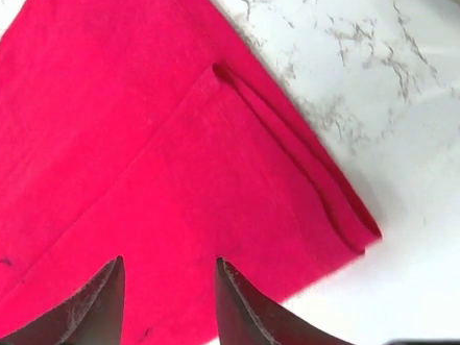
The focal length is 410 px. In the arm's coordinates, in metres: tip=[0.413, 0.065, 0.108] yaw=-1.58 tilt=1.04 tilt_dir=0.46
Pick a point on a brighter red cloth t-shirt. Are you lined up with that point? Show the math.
Brighter red cloth t-shirt: at (121, 128)
Going straight down, the gripper lands at: (272, 253)
Gap right in the image: about -0.109 m
Gap up in the image: about 0.083 m
Image right, in the arm's axes = (cos(yaw), sin(yaw)) = (cos(-1.58), sin(-1.58)) = (-0.009, -1.000)
Image up, in the arm's axes = (-sin(yaw), cos(yaw)) = (1.000, -0.009)
Move = gap right * image right + gap up * image up = -0.109 * (-0.009, -1.000) + 0.083 * (1.000, -0.009) = (0.084, 0.108) m
Target = tip + move = (0.413, 0.065) + (0.084, 0.108) = (0.497, 0.173) m
Length of the move = sqrt(0.084^2 + 0.108^2) = 0.137 m
Lined up (within 0.02 m)? 0.137 >= 0.02, so no
